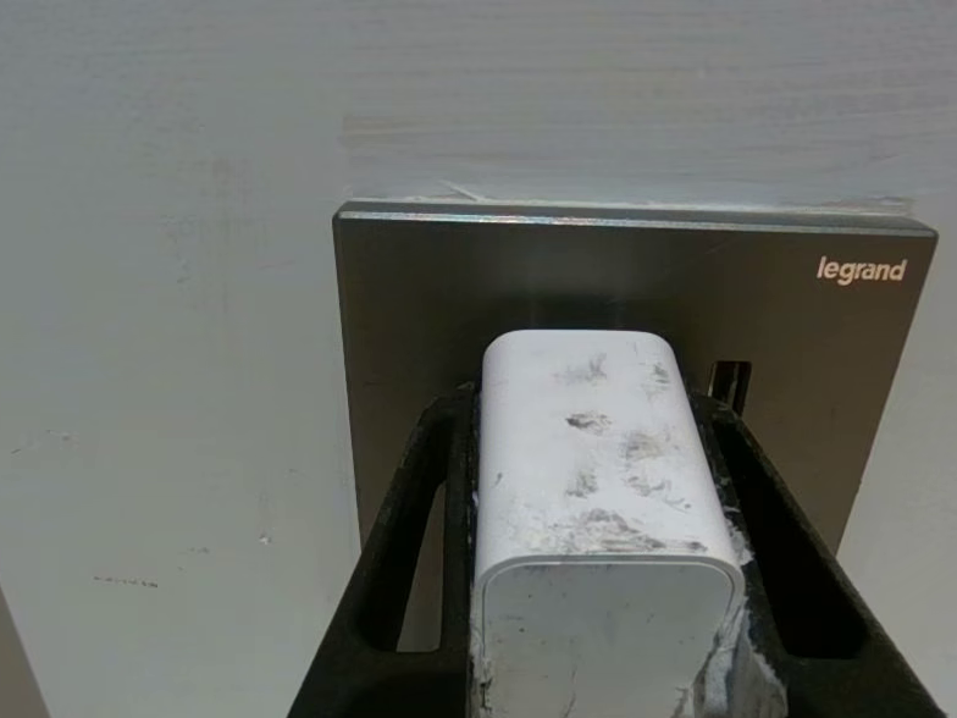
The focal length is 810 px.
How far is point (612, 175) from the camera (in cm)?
11.7
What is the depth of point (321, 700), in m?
0.074
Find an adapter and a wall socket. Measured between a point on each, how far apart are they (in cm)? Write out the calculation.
Adapter: pixel (597, 551), depth ≈ 8.3 cm
Wall socket: pixel (801, 331), depth ≈ 12.1 cm
Offset across the image ≈ 4.5 cm
Depth offset = 12.1 − 8.3 = 3.8 cm
Distance = √(offset across the image² + depth offset²) = √(4.5² + 3.8²) = 5.9 cm
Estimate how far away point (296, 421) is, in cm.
14.0
